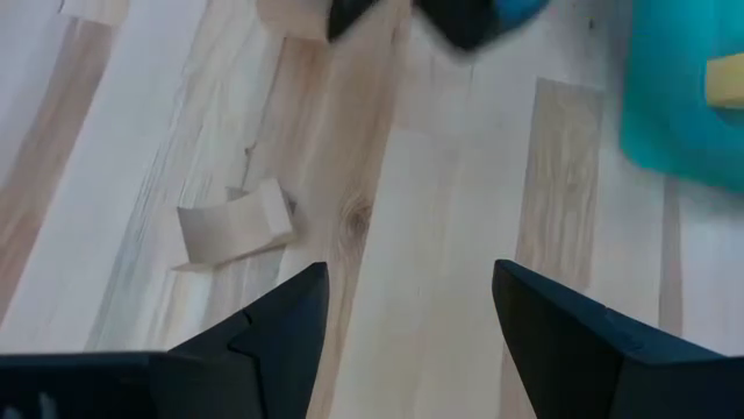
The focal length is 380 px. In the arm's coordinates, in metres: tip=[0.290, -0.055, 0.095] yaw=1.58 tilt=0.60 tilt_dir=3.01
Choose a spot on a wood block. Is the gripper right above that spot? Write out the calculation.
Wood block: at (724, 79)
Going straight down, the gripper lands at: (376, 292)
Error right in the image ~ 0.228 m
Error up in the image ~ 0.137 m
Image right, in the arm's axes = (cos(yaw), sin(yaw)) = (cos(1.58), sin(1.58)) = (-0.009, 1.000)
Image up, in the arm's axes = (-sin(yaw), cos(yaw)) = (-1.000, -0.009)
Move = error right * image right + error up * image up = 0.228 * (-0.009, 1.000) + 0.137 * (-1.000, -0.009) = (-0.139, 0.227) m
Target = tip + move = (0.290, -0.055) + (-0.139, 0.227) = (0.151, 0.172) m
Length of the move = sqrt((-0.139)**2 + 0.227**2) = 0.266 m
Lined up (within 0.02 m)? 0.266 >= 0.02, so no
